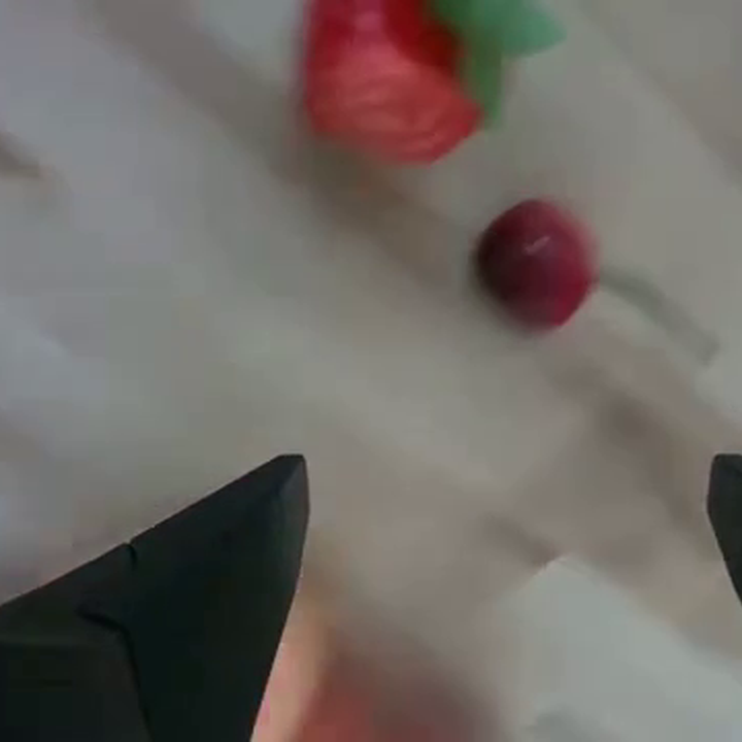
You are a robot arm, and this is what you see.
The lateral and vertical move bringing the gripper in line with the strawberry at column 396, row 75 is 2 centimeters left and 6 centimeters up.
The horizontal and vertical correction to target the cherry at column 534, row 262 is 0 centimeters right and 3 centimeters up.
Seen from the camera, the cherry at column 534, row 262 lies at a depth of 12 centimeters.
